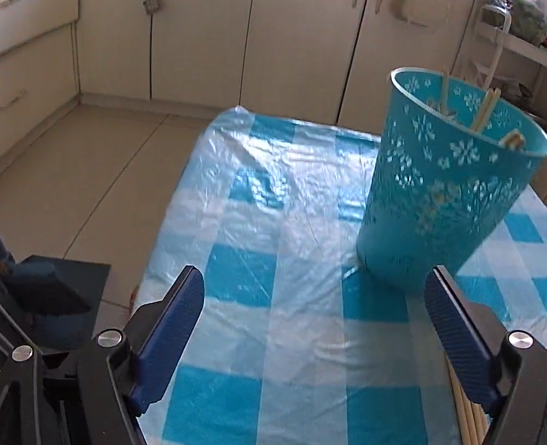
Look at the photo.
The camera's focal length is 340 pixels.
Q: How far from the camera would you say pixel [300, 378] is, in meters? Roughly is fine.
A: 0.21 m.
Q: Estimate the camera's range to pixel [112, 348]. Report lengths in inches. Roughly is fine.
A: 3 in.
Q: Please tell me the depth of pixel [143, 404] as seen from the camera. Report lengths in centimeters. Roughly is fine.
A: 7 cm.
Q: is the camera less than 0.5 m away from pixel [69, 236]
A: No.
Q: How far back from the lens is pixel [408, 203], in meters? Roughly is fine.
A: 0.22 m.
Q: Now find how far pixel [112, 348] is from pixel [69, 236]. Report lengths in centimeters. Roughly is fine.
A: 88 cm.
